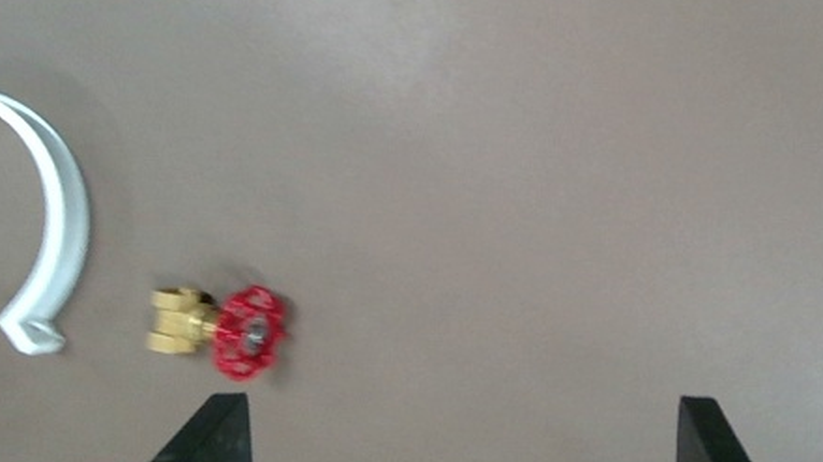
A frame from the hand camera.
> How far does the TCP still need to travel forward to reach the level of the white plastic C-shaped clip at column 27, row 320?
Looks like 247 millimetres.
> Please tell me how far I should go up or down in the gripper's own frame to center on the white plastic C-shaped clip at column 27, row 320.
Move the gripper 52 millimetres down.
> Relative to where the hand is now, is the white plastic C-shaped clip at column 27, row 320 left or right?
From what I can see, left.
